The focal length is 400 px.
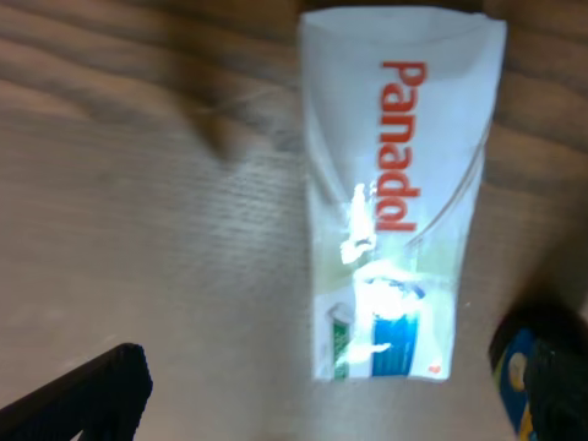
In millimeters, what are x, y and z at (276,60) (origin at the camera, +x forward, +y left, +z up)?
(121, 5, 48)

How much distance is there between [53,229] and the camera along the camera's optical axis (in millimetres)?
157

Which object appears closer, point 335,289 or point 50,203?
point 335,289

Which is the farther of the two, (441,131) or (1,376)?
(1,376)

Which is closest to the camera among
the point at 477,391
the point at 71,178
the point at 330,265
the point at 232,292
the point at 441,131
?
the point at 441,131

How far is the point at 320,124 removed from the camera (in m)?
0.10

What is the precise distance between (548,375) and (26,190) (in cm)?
17.1

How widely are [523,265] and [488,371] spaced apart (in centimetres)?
6.3

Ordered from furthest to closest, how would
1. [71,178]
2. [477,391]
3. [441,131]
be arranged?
[477,391] > [71,178] > [441,131]

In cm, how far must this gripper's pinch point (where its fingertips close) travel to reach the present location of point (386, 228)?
4.0

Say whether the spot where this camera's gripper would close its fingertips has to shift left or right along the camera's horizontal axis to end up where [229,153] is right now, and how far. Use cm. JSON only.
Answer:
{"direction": "left", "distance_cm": 2.9}

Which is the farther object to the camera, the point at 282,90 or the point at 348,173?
the point at 282,90

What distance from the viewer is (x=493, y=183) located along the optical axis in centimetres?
13.5

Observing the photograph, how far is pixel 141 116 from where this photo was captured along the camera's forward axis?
0.13 m

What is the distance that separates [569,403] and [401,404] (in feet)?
0.45

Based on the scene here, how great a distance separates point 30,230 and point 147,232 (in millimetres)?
45

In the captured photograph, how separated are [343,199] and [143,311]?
0.11 m

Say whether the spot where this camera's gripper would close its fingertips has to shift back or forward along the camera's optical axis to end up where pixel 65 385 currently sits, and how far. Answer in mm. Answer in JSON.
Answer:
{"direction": "back", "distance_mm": 21}

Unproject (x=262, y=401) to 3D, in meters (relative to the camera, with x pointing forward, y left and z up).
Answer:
(0.202, 0.015, -0.091)

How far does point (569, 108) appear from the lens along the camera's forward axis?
4.75 inches

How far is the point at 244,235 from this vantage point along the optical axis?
15.3 cm

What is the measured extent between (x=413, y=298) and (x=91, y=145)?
0.386 ft

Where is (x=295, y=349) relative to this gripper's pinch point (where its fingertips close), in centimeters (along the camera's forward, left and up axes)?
(8.7, 0.6, -2.5)

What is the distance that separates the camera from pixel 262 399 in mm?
201

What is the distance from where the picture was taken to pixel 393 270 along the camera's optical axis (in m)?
0.12

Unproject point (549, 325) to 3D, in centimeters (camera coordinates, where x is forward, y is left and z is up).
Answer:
(15.1, -10.3, -4.2)

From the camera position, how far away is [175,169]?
5.58 inches
